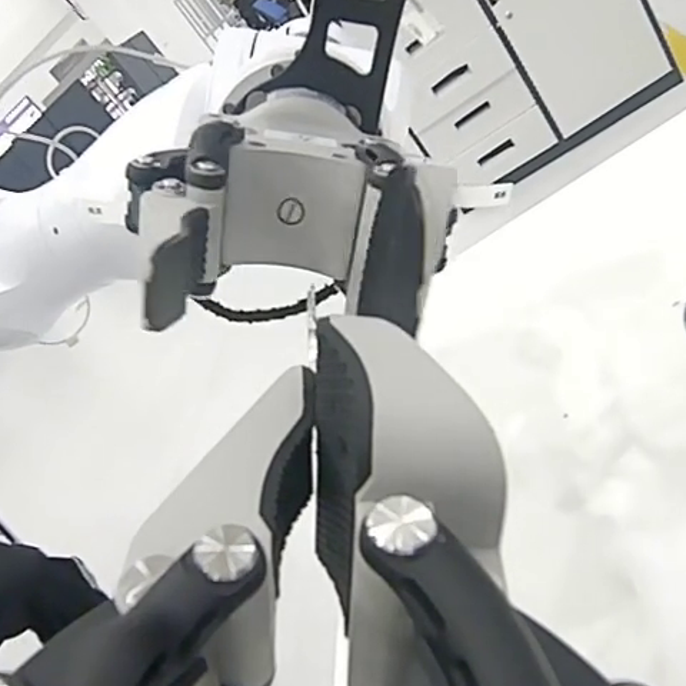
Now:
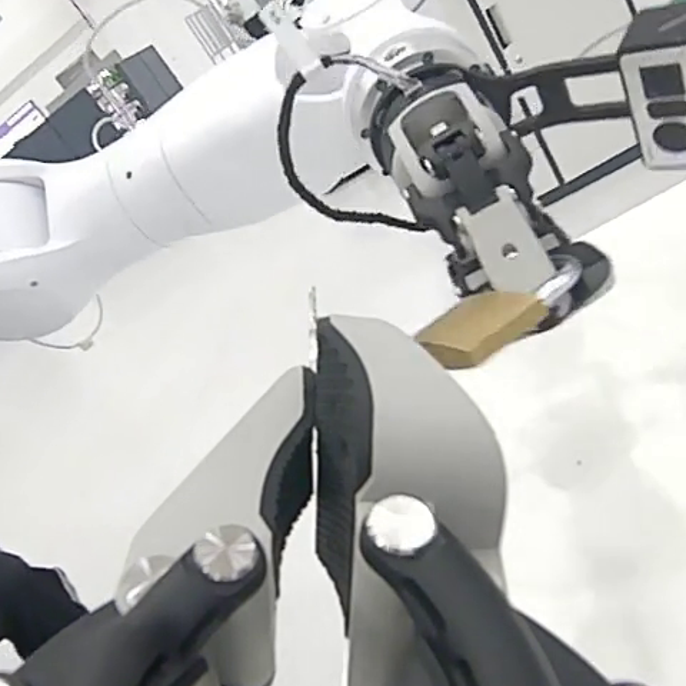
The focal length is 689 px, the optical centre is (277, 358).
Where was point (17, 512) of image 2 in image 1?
[33, 505]
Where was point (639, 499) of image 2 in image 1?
[625, 451]
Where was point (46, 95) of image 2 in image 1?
[41, 89]
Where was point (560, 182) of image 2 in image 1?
[559, 138]
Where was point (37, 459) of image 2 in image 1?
[56, 453]
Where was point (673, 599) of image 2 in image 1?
[659, 552]
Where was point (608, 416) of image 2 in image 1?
[593, 369]
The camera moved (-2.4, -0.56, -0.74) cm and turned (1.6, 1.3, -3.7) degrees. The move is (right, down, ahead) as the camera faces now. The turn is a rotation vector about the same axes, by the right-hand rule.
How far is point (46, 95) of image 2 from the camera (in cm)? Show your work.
Same point in image 1: (41, 89)
Lens distortion: small
Without the rotation = (41, 89) rotated by (-1.6, -1.3, 3.7) degrees = (43, 94)
Shift in x = 43 - 46 = -3 px, too small to triangulate
Estimated depth ≈ 529.2 cm
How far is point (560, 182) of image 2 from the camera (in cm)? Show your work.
Same point in image 1: (559, 138)
Lens distortion: small
Without the rotation = (559, 138) rotated by (-1.6, -1.3, 3.7) degrees = (551, 179)
Shift in x = 551 - 560 = -9 px, too small to triangulate
Estimated depth ≈ 194.7 cm
